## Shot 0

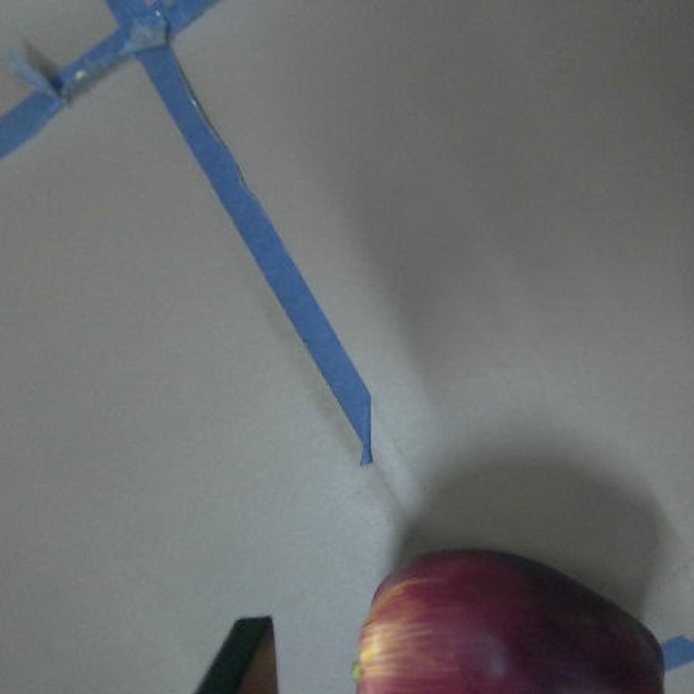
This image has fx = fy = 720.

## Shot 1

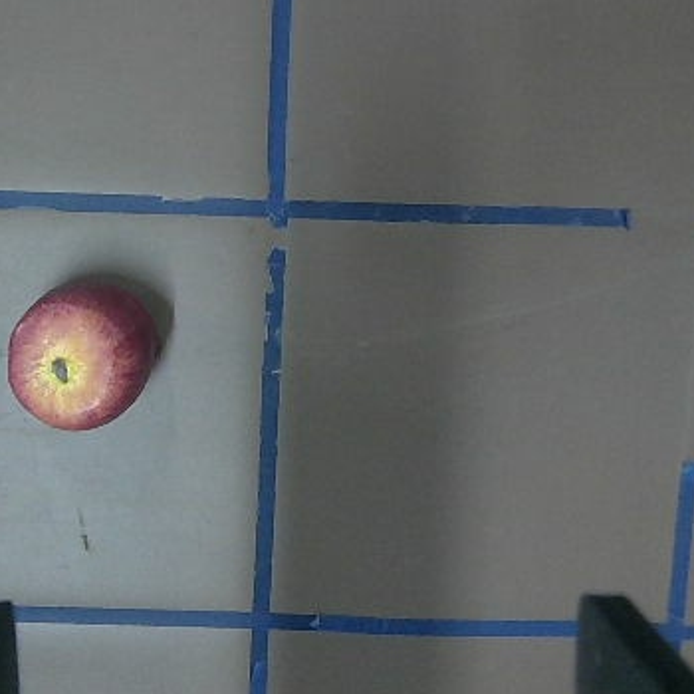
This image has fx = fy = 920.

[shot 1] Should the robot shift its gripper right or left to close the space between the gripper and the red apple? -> Left
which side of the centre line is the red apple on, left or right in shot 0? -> Right
